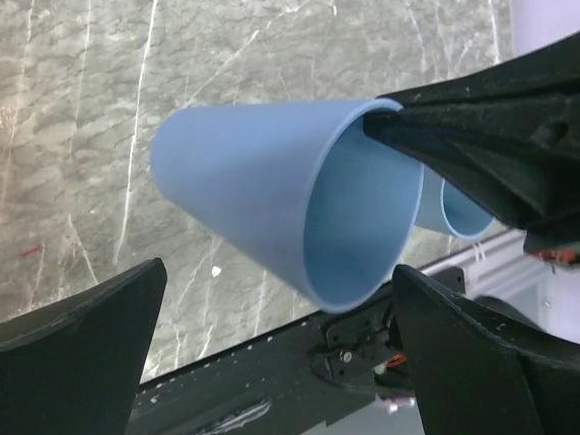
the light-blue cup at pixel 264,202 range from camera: 14.5 centimetres.
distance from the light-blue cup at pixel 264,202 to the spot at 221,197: 3.1 centimetres.
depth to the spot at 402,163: 18.7 centimetres.
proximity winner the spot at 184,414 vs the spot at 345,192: The spot at 345,192.
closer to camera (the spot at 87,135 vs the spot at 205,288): The spot at 87,135.
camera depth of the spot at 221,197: 16.9 centimetres.
